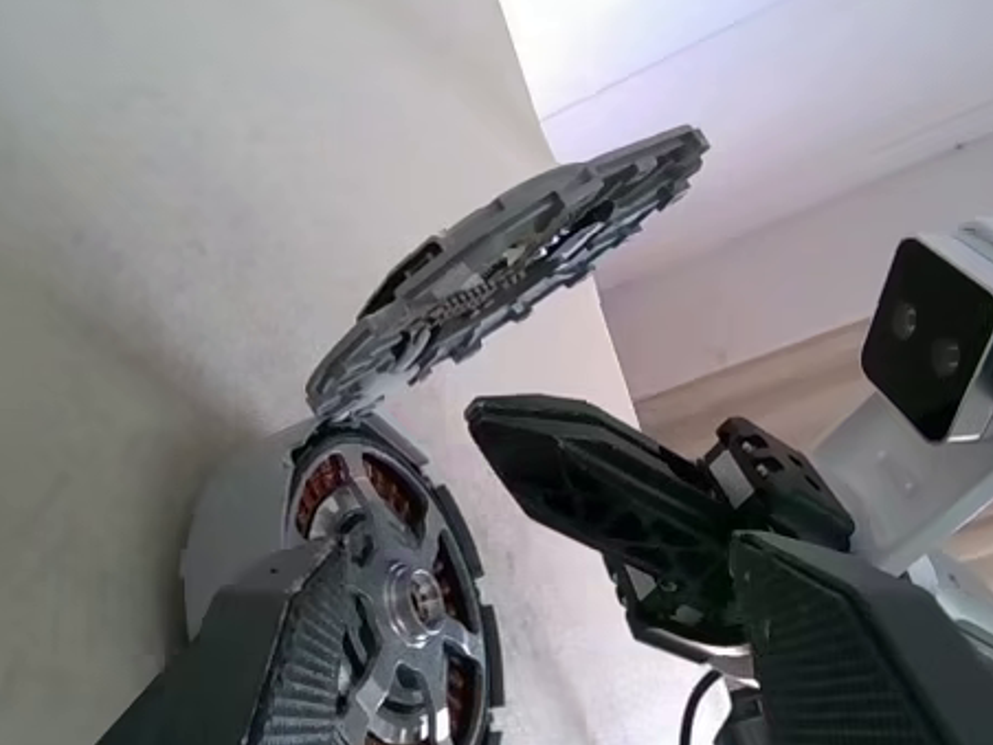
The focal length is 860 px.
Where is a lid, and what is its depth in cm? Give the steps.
Position in the image: (477, 275)
Edges: (307, 394), (693, 129)
Size in pixels = √((693 - 307)² + (394 - 129)²) = 468 px
Physical size ≈ 8.3 cm
Depth = focal length · physical size / size in pixels = 860 · 8.3 / 468 = 15.3 cm
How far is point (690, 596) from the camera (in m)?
0.224
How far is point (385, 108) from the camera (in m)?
0.374
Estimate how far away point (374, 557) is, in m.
0.192
